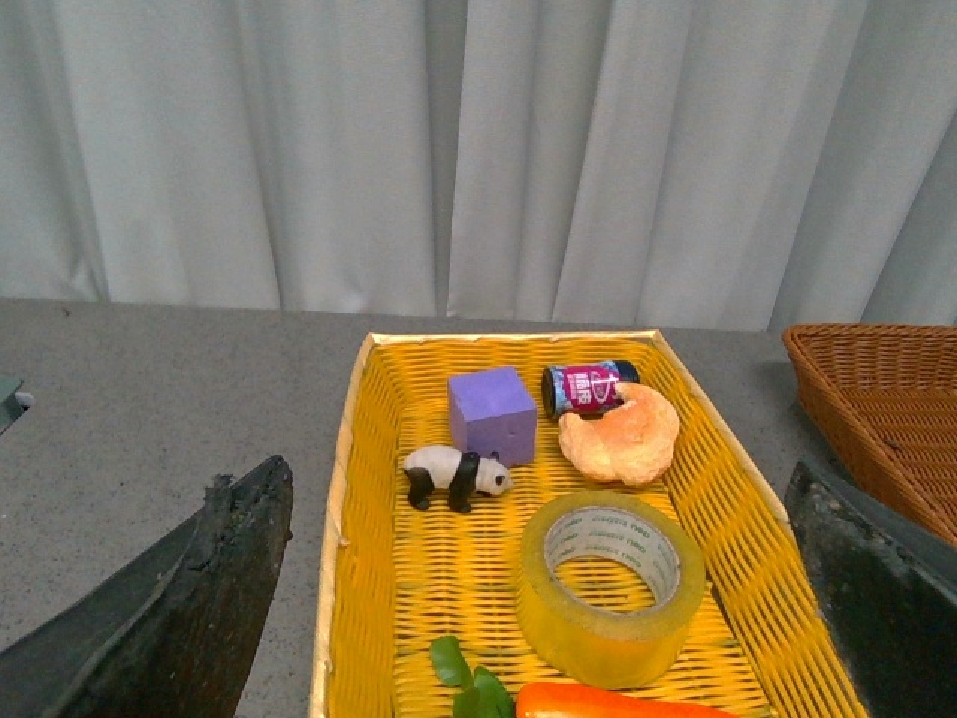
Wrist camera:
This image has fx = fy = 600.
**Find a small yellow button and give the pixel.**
no small yellow button in this image

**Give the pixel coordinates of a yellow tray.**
(361, 495)

